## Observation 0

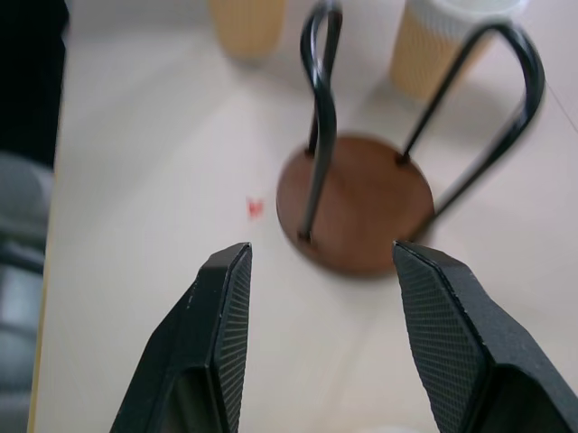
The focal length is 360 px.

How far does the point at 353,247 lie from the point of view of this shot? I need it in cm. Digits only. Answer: 22.5
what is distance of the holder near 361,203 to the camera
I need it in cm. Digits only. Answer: 23.9
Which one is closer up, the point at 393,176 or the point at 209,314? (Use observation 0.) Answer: point at 209,314
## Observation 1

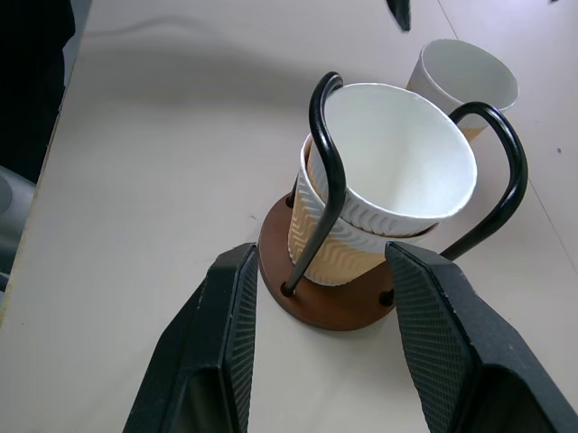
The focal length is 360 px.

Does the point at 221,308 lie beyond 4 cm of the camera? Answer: Yes
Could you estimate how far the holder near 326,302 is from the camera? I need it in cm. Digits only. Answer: 22.2
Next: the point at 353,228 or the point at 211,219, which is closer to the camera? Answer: point at 353,228
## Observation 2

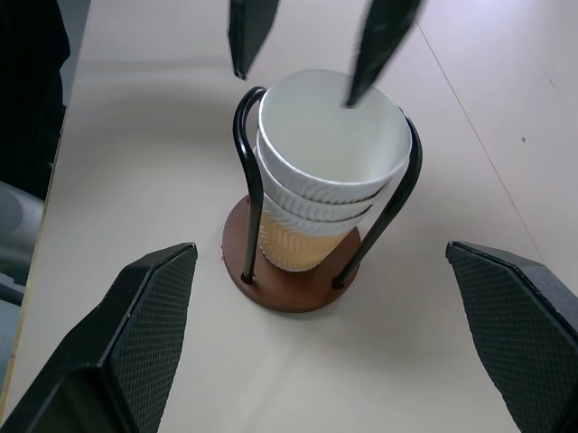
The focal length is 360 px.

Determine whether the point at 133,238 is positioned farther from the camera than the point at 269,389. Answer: Yes
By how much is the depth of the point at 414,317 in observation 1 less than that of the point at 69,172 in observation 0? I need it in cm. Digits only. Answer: 16.1
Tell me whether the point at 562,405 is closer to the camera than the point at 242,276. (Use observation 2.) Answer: Yes
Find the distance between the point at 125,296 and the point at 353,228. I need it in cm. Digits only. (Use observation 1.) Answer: 14.2
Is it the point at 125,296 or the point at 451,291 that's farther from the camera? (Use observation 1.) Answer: point at 125,296
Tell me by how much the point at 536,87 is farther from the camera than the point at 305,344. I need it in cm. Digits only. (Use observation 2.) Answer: 17.7
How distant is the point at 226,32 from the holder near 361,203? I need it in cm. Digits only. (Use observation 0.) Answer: 16.1
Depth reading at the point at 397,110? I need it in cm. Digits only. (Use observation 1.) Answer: 17.6
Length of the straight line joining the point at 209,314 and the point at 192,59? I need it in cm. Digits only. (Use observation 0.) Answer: 27.7
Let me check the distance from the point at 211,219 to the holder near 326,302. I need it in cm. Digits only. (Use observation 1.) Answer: 9.4
